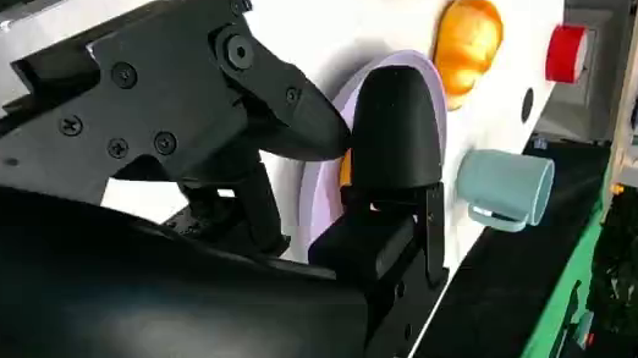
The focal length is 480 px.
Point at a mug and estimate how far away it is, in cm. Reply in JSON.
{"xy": [505, 187], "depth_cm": 53.5}
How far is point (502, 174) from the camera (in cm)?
53.9
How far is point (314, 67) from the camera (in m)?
0.291
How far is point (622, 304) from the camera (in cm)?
395.1
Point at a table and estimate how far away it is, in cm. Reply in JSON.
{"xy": [521, 31], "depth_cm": 63.6}
